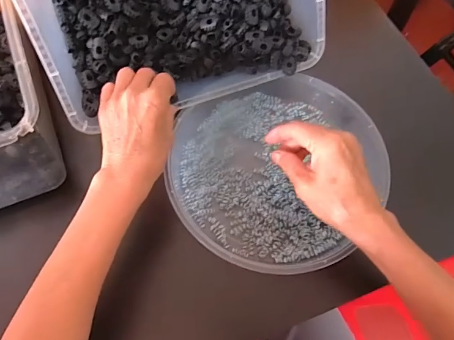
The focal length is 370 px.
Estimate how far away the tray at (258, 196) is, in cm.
40.5
